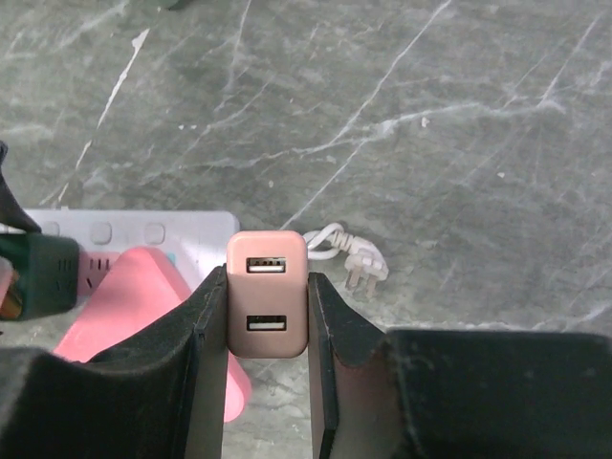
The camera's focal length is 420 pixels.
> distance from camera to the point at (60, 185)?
approximately 349 millimetres
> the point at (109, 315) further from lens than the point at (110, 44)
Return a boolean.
false
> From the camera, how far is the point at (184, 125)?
approximately 356 millimetres
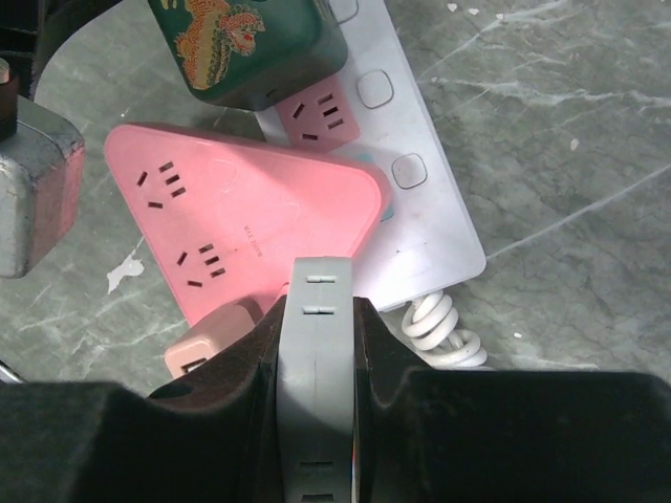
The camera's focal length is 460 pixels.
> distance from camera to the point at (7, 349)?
approximately 328 millimetres
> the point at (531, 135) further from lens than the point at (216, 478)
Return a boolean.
true
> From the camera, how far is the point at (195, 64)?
approximately 168 millimetres
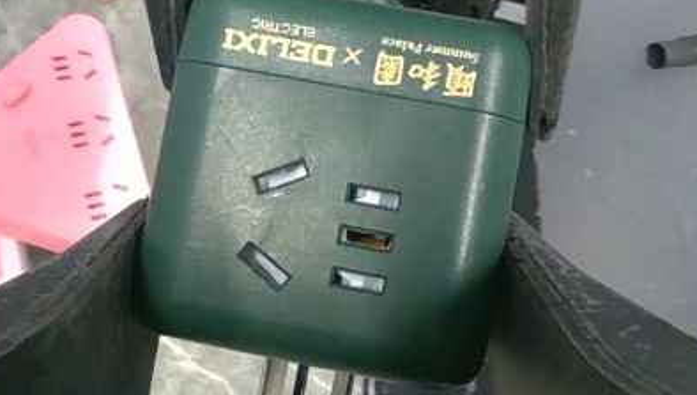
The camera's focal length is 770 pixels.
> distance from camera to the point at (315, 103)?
approximately 116 millimetres
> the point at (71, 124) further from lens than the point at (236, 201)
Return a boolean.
true
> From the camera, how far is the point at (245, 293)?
approximately 117 millimetres
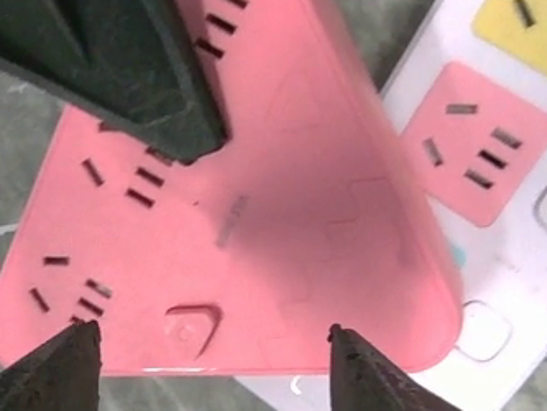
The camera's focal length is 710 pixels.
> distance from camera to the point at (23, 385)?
approximately 101 millimetres
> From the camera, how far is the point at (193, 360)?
approximately 191 millimetres
